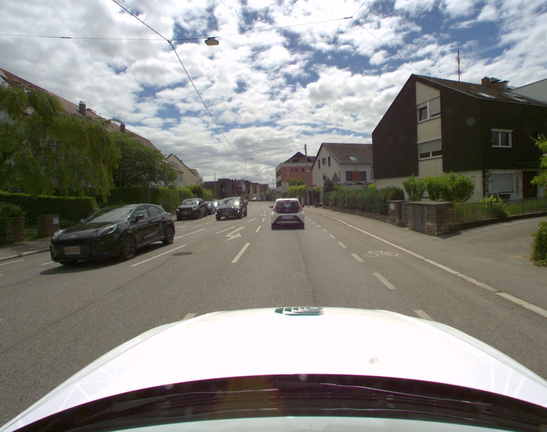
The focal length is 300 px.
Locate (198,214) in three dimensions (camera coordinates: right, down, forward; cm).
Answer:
(-628, -20, 2565)

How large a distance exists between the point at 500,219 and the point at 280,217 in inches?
367

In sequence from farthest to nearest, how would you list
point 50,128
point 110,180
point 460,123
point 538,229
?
point 460,123, point 110,180, point 50,128, point 538,229

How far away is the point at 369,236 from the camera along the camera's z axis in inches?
435

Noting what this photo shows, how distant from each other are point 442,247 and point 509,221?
6.12 m

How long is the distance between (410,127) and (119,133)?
24.9m

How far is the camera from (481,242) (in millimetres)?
8081

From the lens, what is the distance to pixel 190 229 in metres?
16.7

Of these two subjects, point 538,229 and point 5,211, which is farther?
point 5,211

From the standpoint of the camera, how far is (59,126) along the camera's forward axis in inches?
546

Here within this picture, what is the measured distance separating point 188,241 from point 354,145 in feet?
159

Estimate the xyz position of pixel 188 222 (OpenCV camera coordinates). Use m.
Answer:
(-6.33, 0.43, 23.01)

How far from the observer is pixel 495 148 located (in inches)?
662

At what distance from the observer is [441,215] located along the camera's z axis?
32.9ft

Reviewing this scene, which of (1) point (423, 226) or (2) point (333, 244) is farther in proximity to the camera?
(1) point (423, 226)

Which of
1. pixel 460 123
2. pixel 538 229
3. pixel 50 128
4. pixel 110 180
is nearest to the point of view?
pixel 538 229

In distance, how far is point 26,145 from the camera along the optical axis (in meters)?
13.2

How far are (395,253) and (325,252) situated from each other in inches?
71.8

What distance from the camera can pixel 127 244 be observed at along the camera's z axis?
836cm

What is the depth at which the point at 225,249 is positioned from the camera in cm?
913

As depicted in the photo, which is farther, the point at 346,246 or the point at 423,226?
the point at 423,226

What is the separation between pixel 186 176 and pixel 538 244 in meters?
75.5

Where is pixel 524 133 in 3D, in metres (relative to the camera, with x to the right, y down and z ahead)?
(16.17, -5.18, 17.54)
